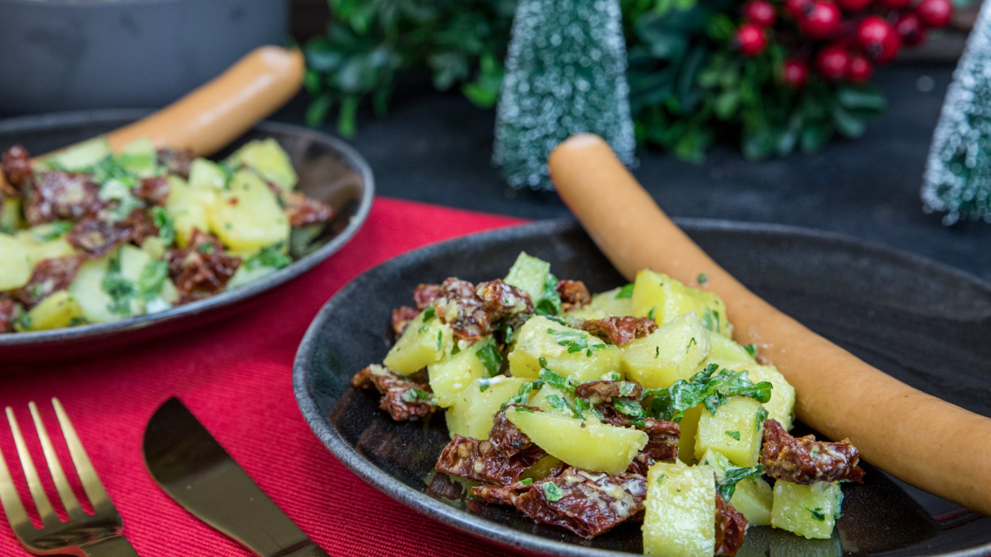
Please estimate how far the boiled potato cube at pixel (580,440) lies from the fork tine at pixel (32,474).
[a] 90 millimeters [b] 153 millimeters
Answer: b
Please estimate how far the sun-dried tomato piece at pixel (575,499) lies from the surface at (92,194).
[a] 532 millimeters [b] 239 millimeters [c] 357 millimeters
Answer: b
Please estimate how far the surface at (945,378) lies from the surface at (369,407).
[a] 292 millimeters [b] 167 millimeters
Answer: b
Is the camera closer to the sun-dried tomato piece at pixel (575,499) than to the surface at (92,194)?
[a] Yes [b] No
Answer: a
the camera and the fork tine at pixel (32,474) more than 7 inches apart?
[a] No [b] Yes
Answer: b
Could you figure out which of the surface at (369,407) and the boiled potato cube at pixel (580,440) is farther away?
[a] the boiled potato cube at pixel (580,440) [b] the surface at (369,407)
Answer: b
